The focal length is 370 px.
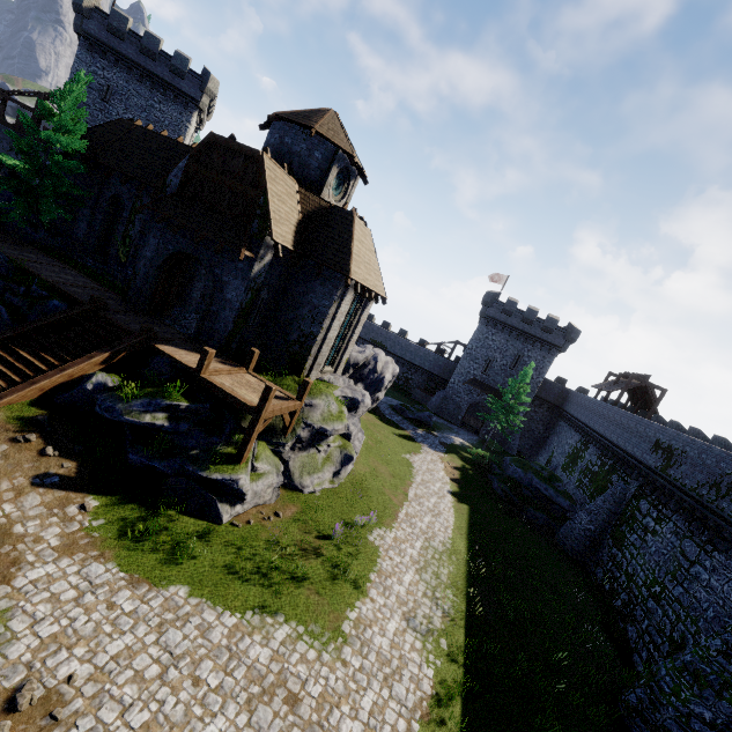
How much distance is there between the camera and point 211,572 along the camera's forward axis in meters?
11.1

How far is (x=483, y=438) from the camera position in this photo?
1866 inches

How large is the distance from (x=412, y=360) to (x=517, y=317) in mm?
15109

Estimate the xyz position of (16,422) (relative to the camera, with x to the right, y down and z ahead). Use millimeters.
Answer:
(-10590, 1716, 11251)

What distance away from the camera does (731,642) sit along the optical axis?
12.1 meters

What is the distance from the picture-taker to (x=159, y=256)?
58.6 ft

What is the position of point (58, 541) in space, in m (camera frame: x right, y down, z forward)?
(-8.19, 4.68, 9.88)

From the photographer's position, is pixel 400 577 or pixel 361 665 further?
pixel 400 577

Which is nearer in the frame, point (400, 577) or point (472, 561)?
point (400, 577)

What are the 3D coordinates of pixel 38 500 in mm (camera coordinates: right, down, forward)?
(-9171, 3758, 10400)

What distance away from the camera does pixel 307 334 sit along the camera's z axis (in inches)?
748

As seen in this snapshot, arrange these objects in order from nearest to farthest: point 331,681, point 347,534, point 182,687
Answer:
point 182,687, point 331,681, point 347,534

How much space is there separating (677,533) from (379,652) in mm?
16474

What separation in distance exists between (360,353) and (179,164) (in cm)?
1464

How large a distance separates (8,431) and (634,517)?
29.6 m

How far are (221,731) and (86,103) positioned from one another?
1847 inches

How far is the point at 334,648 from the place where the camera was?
34.6 ft

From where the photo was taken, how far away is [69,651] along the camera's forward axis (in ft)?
25.6

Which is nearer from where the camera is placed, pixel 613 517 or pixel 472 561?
pixel 472 561

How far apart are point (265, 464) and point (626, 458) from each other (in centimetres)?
2448

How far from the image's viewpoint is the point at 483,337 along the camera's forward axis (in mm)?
47150

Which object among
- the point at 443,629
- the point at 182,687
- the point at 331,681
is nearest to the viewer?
the point at 182,687

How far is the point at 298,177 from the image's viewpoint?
19.4 meters
